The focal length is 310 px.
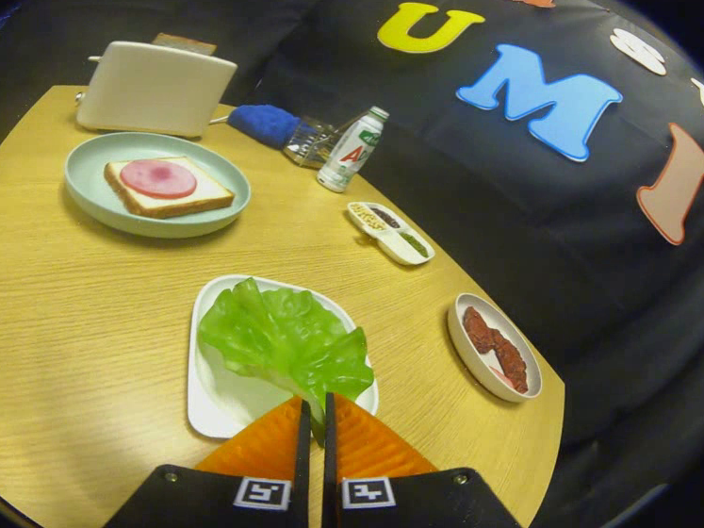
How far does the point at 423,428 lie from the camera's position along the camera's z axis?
223 mm

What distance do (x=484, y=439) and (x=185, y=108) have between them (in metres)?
0.637

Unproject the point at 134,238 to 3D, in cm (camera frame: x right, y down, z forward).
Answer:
(-18.2, -2.8, 21.3)

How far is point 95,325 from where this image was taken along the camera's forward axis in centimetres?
13.5

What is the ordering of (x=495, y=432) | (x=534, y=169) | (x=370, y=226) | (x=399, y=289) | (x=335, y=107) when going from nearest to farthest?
1. (x=495, y=432)
2. (x=399, y=289)
3. (x=370, y=226)
4. (x=534, y=169)
5. (x=335, y=107)

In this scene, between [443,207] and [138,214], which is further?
[443,207]

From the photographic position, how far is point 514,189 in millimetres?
590

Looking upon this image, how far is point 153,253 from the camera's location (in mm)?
215

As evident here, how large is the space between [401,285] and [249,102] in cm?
118.2

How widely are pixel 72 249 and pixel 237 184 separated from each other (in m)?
0.218

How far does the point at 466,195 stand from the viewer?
66.1 cm

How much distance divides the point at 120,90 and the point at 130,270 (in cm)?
33.8

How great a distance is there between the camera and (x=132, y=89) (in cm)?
28.0

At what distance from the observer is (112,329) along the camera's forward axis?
141 mm

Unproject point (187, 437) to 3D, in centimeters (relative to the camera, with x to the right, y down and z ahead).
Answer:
(-8.3, 10.4, 11.9)

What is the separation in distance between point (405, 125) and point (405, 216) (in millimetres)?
283

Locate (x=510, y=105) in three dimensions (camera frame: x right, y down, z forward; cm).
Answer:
(38.6, -42.9, 56.4)

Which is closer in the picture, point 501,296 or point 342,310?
point 342,310

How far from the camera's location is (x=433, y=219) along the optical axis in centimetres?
71.7

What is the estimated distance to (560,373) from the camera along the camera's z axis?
0.544m

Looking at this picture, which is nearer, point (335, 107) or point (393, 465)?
point (393, 465)

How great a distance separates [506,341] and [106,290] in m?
0.480

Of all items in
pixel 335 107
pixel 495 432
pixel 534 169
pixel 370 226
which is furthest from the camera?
pixel 335 107
